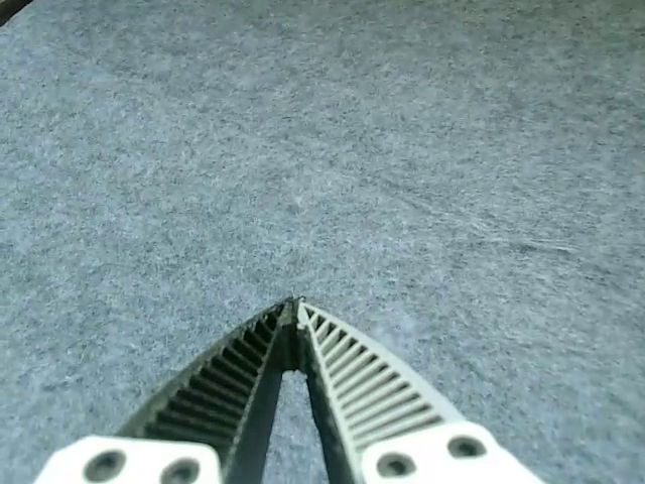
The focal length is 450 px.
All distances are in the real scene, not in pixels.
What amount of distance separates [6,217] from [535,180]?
0.294 metres

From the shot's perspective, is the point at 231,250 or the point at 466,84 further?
the point at 466,84

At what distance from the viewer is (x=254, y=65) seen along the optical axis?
1.017ft

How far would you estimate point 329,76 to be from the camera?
0.960 ft

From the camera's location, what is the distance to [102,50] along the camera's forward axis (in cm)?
34.5

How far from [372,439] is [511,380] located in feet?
0.391

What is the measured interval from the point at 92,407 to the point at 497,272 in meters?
0.188

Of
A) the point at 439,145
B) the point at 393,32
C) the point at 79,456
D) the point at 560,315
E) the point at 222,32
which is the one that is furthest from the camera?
the point at 222,32

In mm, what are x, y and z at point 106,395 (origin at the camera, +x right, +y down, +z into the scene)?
(-95, 68, 201)

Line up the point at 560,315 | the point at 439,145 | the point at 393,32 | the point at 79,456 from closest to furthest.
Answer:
the point at 79,456, the point at 560,315, the point at 439,145, the point at 393,32

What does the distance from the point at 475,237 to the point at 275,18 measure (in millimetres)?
227

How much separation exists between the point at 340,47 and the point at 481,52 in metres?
0.090

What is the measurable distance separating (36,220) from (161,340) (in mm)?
118

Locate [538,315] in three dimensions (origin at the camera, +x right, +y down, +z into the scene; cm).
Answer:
(9.1, 3.1, 19.2)

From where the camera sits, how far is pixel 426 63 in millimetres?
285

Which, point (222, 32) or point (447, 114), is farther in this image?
point (222, 32)

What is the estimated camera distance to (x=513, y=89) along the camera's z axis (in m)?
0.262

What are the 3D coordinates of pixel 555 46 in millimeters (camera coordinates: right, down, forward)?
(141, -117, 275)

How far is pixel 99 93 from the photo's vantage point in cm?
31.8

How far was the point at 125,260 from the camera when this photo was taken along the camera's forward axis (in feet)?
0.784

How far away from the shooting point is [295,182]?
250 millimetres

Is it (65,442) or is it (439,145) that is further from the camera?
(439,145)

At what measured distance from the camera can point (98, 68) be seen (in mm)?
335
